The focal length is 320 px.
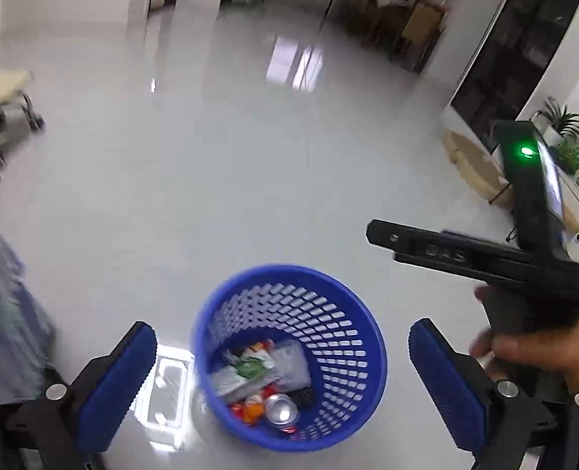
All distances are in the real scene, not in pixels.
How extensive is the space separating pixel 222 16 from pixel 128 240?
2806 mm

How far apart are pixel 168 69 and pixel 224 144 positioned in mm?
718

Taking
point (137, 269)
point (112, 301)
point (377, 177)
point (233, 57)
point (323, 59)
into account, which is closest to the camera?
point (112, 301)

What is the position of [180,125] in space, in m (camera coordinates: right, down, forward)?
(-0.390, -0.396, 1.029)

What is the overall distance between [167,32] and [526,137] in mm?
2336

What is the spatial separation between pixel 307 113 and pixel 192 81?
568 mm

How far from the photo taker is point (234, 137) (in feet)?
3.500

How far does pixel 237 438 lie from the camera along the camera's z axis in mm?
471

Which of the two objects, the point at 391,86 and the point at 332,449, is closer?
the point at 332,449

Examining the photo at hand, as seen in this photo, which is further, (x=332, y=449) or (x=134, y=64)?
(x=134, y=64)

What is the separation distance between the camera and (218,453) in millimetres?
442

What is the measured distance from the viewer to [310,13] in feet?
13.177

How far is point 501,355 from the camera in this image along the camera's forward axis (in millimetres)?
166

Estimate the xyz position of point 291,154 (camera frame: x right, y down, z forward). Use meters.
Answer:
(0.008, -0.289, 1.098)

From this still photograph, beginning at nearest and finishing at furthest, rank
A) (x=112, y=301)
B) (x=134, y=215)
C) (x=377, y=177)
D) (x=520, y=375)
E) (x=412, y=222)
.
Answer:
(x=520, y=375)
(x=112, y=301)
(x=134, y=215)
(x=412, y=222)
(x=377, y=177)

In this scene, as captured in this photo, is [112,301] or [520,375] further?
[112,301]

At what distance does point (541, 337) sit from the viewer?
146 mm

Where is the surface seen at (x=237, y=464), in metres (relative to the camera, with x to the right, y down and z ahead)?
(-0.090, 0.404, 0.437)

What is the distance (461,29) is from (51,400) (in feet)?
13.076

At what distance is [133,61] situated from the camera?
1.312 m

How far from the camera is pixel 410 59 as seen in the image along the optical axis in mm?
3018

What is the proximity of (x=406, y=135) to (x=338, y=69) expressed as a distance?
35.65 inches

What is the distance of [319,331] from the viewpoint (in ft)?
1.653
